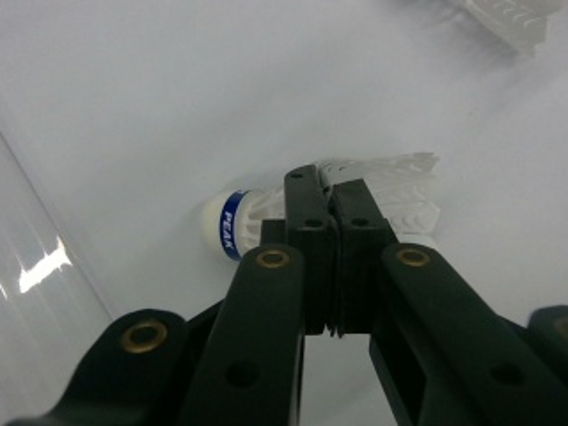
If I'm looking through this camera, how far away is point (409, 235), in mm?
about 144 mm
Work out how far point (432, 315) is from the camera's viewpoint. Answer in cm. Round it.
about 6 cm
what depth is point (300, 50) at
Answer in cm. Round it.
about 17 cm
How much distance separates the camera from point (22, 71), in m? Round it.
about 0.17 m
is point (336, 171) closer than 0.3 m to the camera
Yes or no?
yes
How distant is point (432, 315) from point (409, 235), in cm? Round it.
about 9 cm
